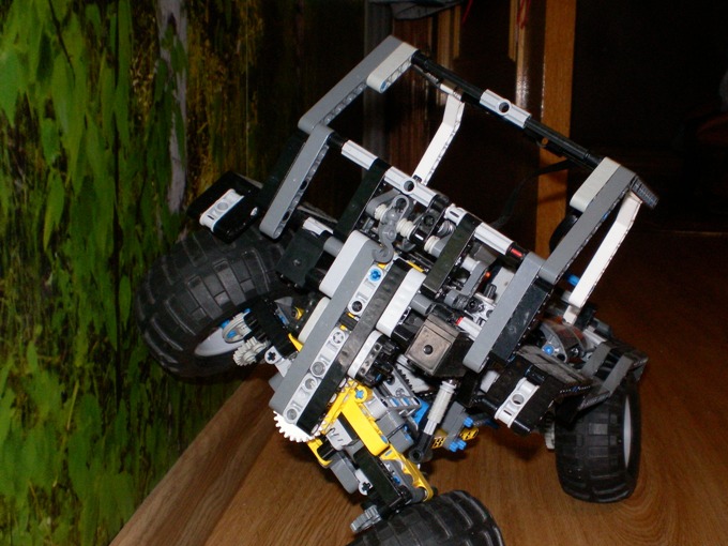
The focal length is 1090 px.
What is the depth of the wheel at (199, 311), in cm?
53.5
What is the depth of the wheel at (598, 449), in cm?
72.0
